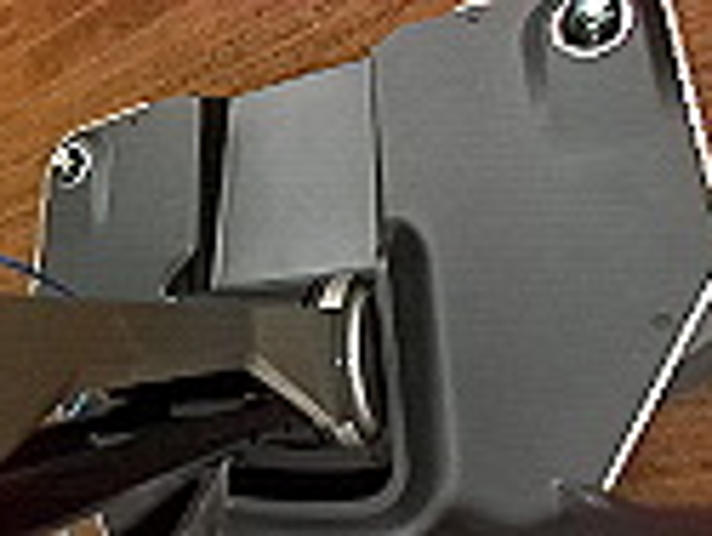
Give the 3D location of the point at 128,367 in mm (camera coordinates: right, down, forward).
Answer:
(-87, 38, 190)

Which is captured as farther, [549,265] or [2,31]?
[2,31]

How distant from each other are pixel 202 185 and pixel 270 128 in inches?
3.81

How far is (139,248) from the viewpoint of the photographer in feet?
1.731

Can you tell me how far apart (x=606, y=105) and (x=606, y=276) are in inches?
5.09

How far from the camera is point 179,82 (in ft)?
2.730

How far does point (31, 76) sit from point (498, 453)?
1.056 metres

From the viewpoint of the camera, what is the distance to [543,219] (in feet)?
1.307

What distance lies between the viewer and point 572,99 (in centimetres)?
40.8

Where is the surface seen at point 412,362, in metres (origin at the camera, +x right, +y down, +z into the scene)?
(0.042, 0.070, 0.390)

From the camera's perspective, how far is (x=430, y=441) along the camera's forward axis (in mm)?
375

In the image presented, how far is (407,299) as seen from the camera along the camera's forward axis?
1.323 ft

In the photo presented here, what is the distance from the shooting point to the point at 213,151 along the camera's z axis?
548 millimetres

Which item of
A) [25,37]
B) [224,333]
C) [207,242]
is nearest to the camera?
[224,333]

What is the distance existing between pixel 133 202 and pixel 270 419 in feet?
1.123

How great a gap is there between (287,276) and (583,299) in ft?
0.818

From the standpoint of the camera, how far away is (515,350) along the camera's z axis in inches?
15.03

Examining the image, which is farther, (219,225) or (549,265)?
(219,225)

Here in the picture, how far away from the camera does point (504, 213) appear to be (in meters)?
0.405

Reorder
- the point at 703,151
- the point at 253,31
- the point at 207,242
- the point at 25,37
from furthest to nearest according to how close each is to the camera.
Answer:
the point at 25,37 → the point at 253,31 → the point at 207,242 → the point at 703,151

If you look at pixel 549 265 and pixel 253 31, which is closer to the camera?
pixel 549 265

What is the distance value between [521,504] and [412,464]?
0.074 m

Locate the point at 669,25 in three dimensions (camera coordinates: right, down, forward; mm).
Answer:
(226, -176, 393)
